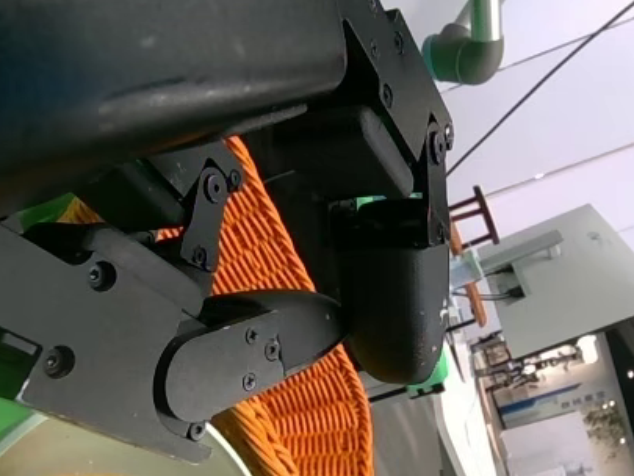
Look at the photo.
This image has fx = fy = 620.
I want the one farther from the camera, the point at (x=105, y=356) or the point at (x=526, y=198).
the point at (x=526, y=198)
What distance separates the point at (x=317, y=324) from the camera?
13 cm
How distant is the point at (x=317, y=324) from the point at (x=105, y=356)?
5 cm
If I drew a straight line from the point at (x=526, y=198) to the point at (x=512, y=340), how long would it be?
88 cm
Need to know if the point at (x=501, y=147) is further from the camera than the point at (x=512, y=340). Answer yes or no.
yes
